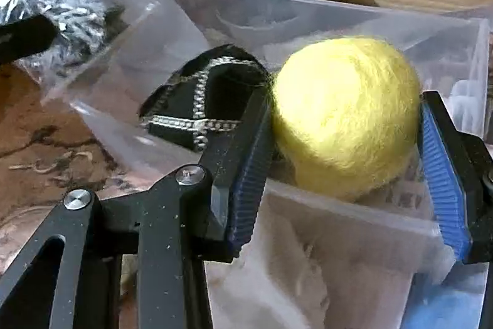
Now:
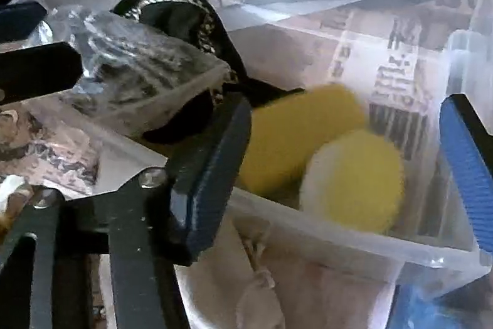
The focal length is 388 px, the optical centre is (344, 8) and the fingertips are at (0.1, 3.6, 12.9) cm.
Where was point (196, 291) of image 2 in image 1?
[269, 264]
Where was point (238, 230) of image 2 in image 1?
[295, 230]
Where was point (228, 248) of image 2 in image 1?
[288, 239]
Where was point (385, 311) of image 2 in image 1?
[405, 292]
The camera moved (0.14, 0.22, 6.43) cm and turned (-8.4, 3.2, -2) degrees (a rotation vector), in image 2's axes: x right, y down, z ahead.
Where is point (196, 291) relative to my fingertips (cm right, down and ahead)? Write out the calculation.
In image 1: (269, 264)
Lens distortion: too large to triangulate
Depth by eye ~ 8.8 cm
Right of the camera ~ -4.5 cm
Down from the camera ~ 8.6 cm
From the fingertips = (right, down, depth) - fingertips = (-4.5, 8.6, 8.8) - (0.1, 3.6, 12.9) = (-4.6, 5.0, -4.1) cm
Between the fingers? no
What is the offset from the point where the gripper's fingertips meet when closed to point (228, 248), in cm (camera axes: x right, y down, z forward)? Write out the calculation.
In image 1: (288, 239)
Lens distortion: noticeable, but triangulation still works here
With the camera's turn undone = (288, 239) rotated by (8.4, -3.2, 2) degrees = (264, 167)
Parallax in y = 167 - 248 = -81 px
Pixels from centre = 167 - 8 = 159 px
Depth = (focal length * move down - pixels from centre * move ahead) / parallax = (388 * 0.22 - 159 * 6.43) / (-81) = (85.36 - 1022.37) / (-81) = -937.01 / (-81) = 11.6 cm
Right of the camera ~ -4.2 cm
Down from the camera ~ 8.7 cm
From the fingertips = (right, down, depth) - fingertips = (-4.2, 8.7, 11.6) - (0.1, 3.6, 12.9) = (-4.3, 5.1, -1.3) cm
Between the fingers? no
